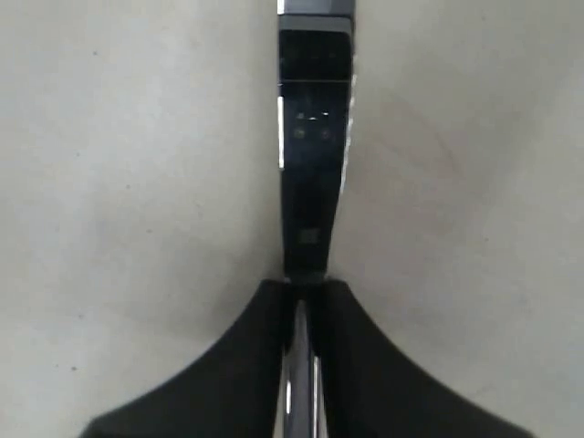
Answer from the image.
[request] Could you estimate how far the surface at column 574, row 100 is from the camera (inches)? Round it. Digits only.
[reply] 4
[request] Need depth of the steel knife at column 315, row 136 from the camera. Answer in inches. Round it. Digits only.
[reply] 4
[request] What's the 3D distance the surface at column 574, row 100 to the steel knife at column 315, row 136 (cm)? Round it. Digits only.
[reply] 6
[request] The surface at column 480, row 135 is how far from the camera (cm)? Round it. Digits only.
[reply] 10
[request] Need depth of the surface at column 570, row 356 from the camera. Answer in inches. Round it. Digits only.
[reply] 5
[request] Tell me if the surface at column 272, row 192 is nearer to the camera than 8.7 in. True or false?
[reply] True
